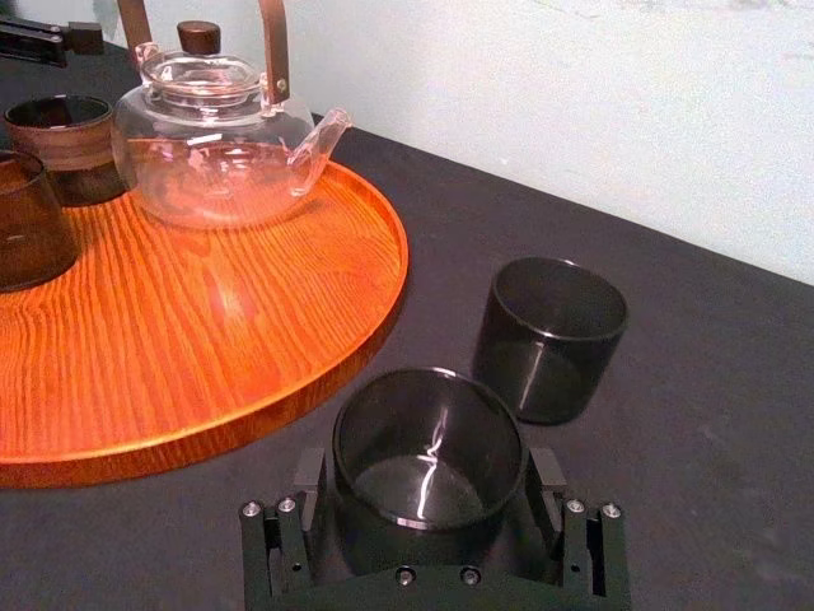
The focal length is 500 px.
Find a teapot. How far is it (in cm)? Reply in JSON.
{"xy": [219, 147], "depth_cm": 32.1}
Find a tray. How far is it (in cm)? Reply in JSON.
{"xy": [182, 343], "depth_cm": 27.2}
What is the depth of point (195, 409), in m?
0.239
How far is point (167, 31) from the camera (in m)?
0.664
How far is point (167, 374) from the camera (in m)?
0.254
